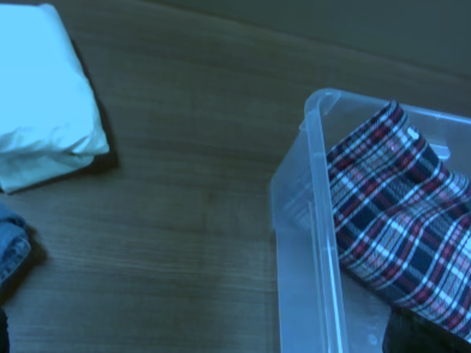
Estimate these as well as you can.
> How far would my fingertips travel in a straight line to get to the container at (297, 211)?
10.8 inches
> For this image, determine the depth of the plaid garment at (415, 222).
14.9 inches
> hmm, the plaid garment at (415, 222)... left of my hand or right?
Right
